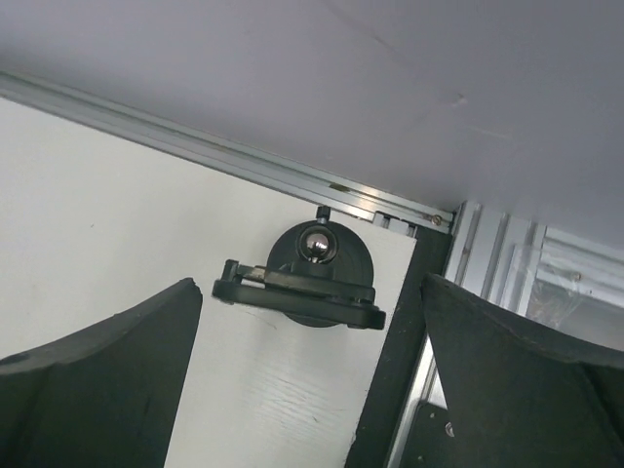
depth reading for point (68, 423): 0.070 metres
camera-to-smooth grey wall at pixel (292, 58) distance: 0.297 metres
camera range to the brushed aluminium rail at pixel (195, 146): 0.458 metres
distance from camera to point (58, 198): 0.433 metres
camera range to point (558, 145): 0.279 metres
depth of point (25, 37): 0.420 metres
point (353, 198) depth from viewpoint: 0.436 metres
